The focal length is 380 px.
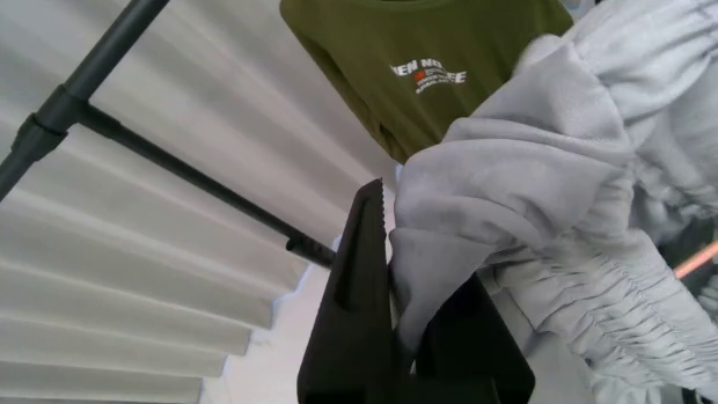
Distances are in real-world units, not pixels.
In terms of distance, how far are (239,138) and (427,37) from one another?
79.1cm

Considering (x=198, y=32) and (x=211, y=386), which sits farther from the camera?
(x=211, y=386)

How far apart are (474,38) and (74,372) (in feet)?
5.208

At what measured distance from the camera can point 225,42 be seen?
988mm

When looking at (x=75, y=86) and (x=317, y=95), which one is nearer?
(x=75, y=86)

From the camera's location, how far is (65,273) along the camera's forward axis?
3.517 ft

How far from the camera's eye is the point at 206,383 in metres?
1.709

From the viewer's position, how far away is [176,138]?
1.072 m

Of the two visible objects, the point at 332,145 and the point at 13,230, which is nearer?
the point at 13,230

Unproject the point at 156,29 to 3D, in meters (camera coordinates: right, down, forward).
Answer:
(-0.488, -0.419, 0.901)

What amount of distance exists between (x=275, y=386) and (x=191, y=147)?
98.8 centimetres

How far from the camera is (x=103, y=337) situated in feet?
4.146

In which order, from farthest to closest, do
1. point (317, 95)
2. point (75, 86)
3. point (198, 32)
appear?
point (317, 95) > point (198, 32) > point (75, 86)

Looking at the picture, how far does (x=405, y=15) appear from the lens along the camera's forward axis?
0.518 m

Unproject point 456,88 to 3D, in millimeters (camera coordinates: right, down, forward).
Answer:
(159, -184, 606)

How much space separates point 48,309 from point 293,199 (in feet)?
2.693

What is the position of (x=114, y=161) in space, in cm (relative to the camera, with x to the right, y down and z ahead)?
(-66.3, -11.0, 100.9)

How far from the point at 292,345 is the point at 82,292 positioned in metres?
0.764

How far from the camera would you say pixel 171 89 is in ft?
3.262

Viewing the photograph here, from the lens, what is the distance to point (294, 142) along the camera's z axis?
1.283m

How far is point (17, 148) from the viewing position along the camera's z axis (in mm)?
392

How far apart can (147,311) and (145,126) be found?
68.7cm

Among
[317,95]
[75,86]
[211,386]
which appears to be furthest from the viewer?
[211,386]
